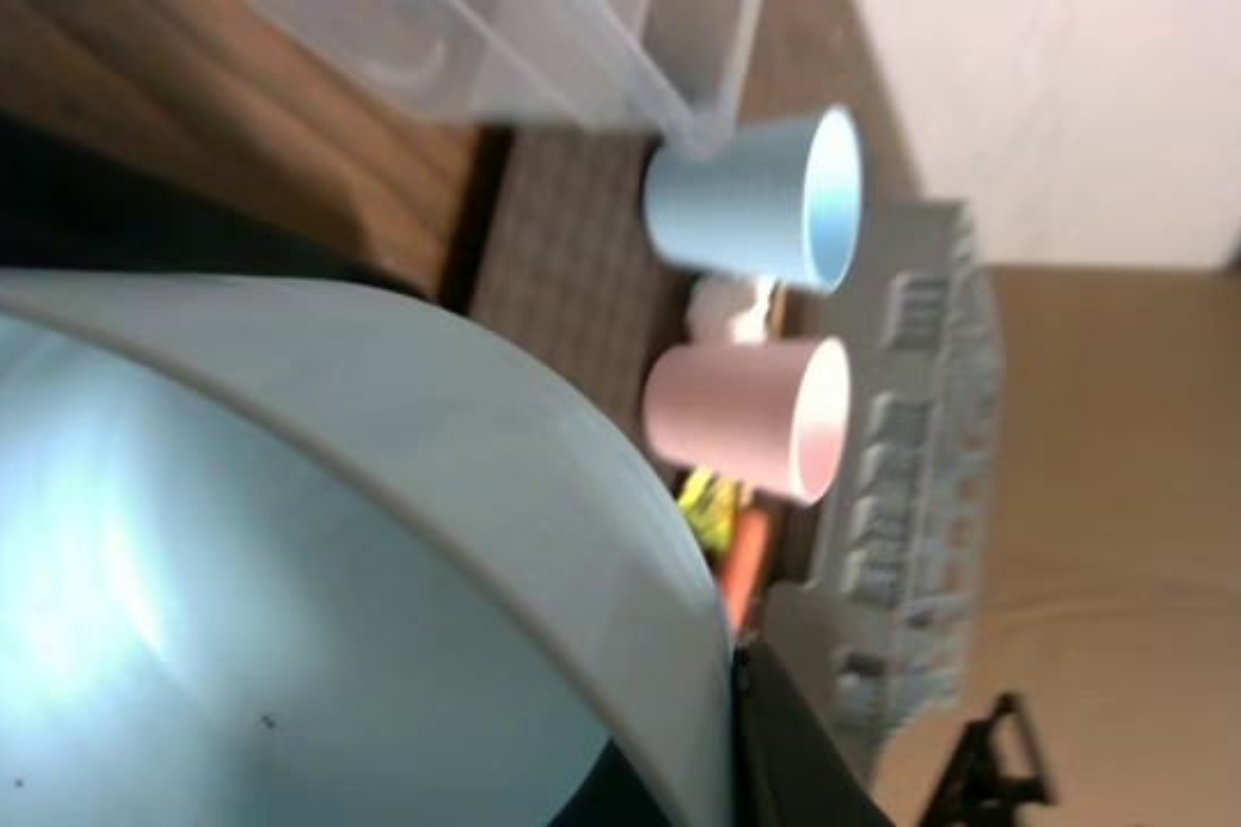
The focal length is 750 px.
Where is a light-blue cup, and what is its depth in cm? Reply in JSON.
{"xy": [754, 207], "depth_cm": 30.8}
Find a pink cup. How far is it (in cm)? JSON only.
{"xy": [745, 405], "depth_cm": 32.8}
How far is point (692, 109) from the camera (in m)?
0.198
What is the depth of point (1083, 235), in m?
0.952
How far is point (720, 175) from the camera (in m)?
0.317
